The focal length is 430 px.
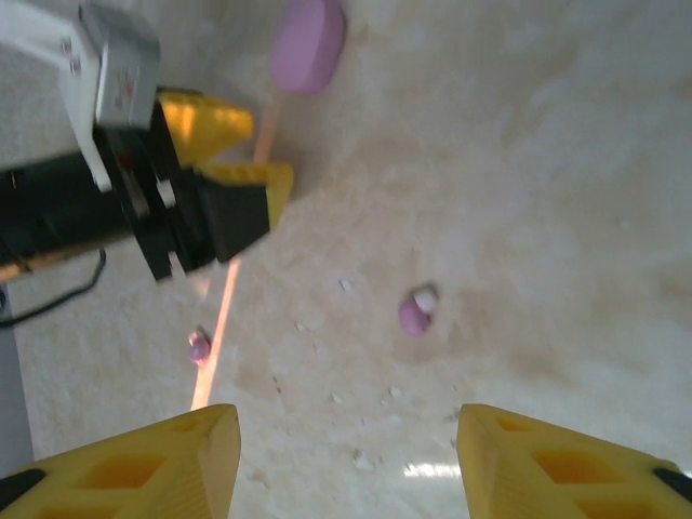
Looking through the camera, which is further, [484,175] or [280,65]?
[280,65]

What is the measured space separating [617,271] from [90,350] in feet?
1.79

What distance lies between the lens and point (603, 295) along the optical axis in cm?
19.0

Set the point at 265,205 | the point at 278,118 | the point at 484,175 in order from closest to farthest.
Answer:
the point at 484,175 < the point at 265,205 < the point at 278,118

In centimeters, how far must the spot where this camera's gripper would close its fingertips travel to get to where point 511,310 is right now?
14.7

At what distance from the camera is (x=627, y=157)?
181 mm

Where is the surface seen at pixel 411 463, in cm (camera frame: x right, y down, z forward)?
(3.9, 12.0, 25.4)

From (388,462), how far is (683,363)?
166 mm

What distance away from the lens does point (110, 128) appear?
0.648ft

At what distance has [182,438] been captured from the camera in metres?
0.07

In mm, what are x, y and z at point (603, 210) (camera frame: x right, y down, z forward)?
(115, -24, 188)

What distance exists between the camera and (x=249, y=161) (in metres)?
0.32

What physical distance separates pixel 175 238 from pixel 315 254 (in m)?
0.09

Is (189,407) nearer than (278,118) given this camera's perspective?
No

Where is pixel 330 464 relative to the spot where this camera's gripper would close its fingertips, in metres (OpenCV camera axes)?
(-0.012, 0.103, 0.199)

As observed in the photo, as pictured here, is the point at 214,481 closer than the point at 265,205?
Yes

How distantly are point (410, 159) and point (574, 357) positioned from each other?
133 mm

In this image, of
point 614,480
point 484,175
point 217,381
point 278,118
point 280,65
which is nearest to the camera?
point 614,480

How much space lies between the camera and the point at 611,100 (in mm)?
183

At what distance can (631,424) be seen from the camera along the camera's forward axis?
186 mm

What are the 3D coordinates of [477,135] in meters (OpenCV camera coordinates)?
(0.068, -0.066, 0.219)

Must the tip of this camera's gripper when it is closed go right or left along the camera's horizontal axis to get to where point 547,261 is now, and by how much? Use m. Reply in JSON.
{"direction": "right", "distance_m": 0.096}

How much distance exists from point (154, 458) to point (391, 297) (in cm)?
19.5

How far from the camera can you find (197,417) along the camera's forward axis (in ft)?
0.27

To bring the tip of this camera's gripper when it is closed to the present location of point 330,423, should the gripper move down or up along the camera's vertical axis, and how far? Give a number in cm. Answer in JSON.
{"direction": "down", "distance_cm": 7.3}

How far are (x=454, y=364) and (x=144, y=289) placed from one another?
0.33 m

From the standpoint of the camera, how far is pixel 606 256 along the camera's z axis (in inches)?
7.42
